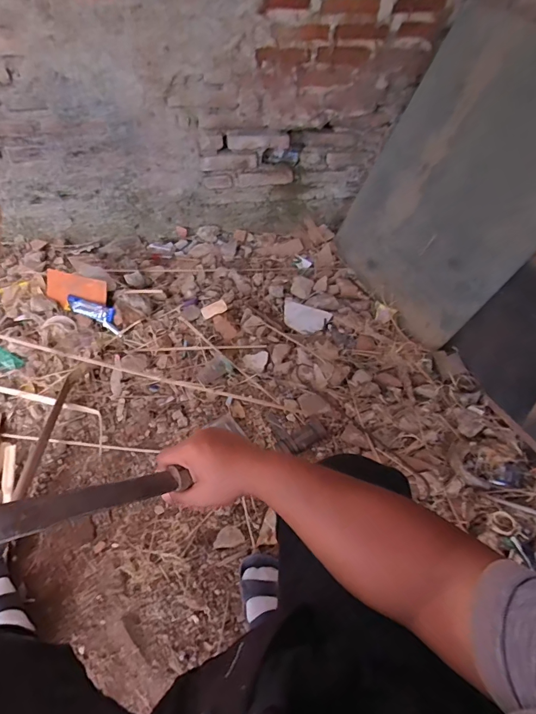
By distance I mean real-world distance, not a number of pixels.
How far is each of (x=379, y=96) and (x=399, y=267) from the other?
2.132 feet

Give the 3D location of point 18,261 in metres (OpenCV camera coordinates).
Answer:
(-0.842, -0.323, 1.345)

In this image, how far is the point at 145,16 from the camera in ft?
3.69

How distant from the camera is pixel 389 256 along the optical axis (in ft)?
4.37

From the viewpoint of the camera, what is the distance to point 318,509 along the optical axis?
1.342 ft

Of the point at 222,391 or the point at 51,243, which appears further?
the point at 51,243

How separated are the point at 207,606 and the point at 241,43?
1.52m

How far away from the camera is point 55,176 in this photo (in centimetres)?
135.1

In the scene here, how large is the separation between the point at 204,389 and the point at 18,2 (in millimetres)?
1129

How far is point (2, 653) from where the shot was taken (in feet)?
1.12

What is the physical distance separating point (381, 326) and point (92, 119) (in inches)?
44.37

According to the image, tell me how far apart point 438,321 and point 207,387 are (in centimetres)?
75.9

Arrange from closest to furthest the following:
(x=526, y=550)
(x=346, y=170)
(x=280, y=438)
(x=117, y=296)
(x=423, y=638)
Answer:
1. (x=423, y=638)
2. (x=526, y=550)
3. (x=280, y=438)
4. (x=117, y=296)
5. (x=346, y=170)

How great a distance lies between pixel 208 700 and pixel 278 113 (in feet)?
5.08

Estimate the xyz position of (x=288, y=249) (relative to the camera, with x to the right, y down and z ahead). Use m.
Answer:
(0.081, -0.428, 1.590)

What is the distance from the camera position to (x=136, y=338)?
3.744 ft

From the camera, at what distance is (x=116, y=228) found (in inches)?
59.46

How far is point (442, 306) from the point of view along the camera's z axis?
48.82 inches

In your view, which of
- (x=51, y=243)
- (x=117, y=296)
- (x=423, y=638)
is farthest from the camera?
(x=51, y=243)

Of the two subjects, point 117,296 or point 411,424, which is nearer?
point 411,424

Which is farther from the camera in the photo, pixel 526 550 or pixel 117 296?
pixel 117 296

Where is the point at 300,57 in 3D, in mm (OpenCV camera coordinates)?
(105, -970, 1290)

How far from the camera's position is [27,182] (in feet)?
4.38
